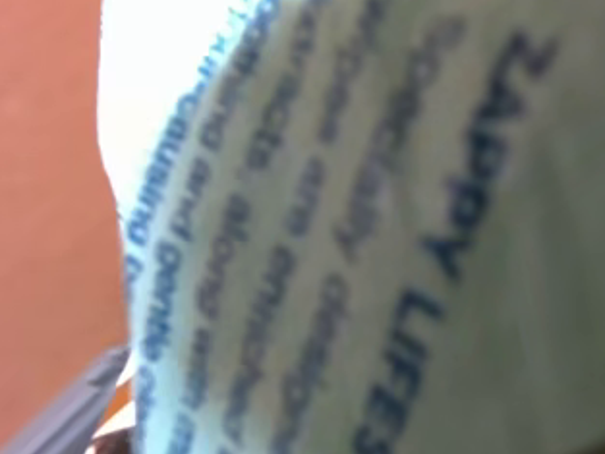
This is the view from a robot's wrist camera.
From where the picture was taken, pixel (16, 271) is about 16.0 inches away.
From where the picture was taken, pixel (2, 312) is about 16.1 inches away.
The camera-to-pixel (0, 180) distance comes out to 15.5 inches.
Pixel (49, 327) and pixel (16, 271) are 1.7 inches apart.
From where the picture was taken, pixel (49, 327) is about 16.7 inches away.
